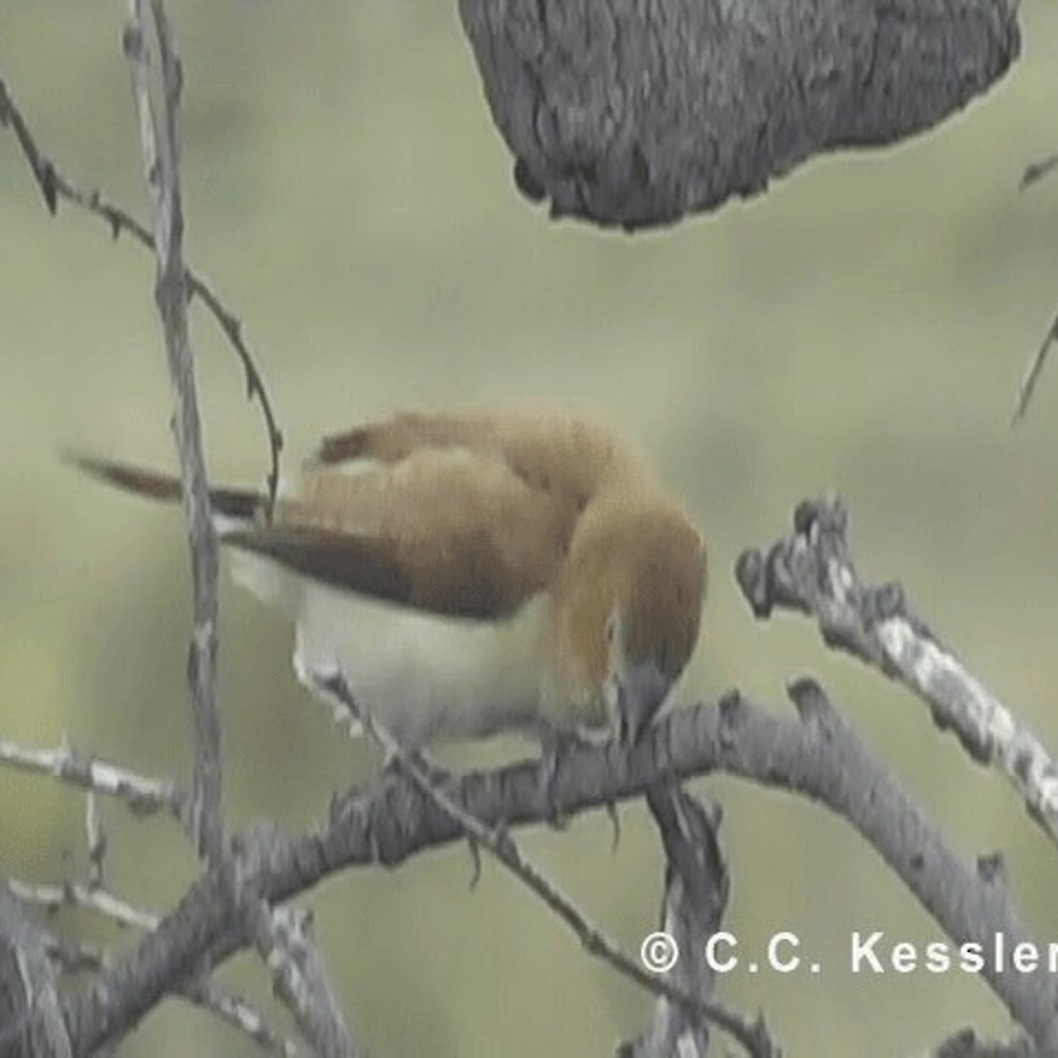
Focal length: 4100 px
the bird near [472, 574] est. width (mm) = 54
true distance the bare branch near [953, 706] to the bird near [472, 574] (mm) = 167
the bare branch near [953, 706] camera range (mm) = 504
